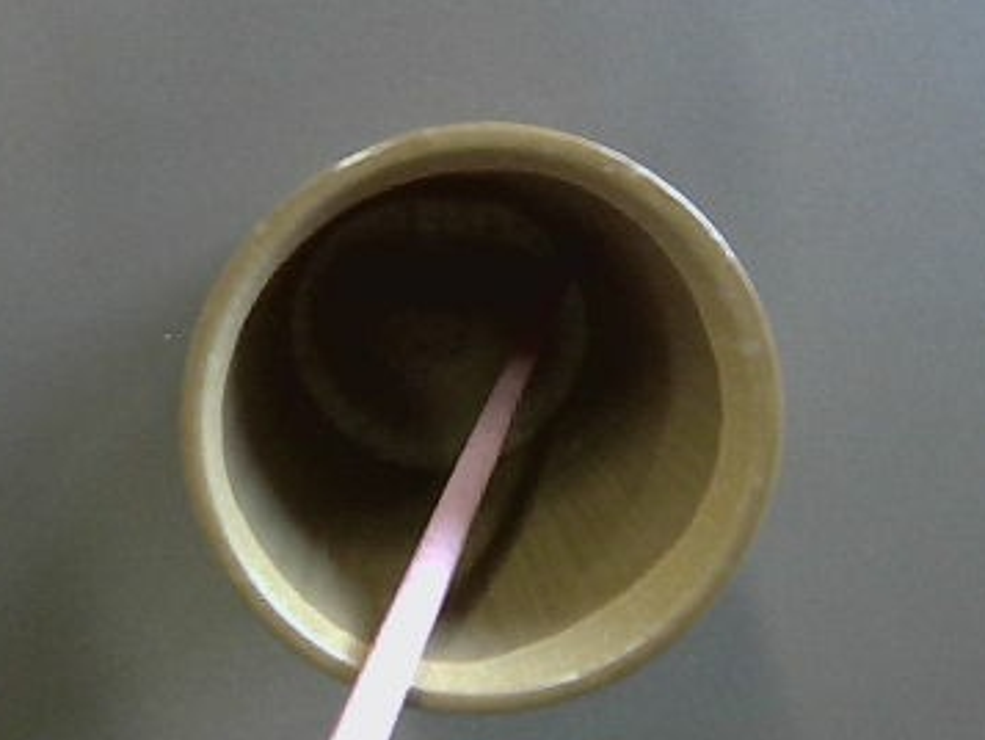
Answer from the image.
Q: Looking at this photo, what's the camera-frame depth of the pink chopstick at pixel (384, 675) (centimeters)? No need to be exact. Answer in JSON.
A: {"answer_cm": 18}
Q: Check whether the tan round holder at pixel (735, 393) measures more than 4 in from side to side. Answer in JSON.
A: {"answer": false}
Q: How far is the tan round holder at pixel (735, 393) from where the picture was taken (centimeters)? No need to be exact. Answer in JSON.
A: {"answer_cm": 18}
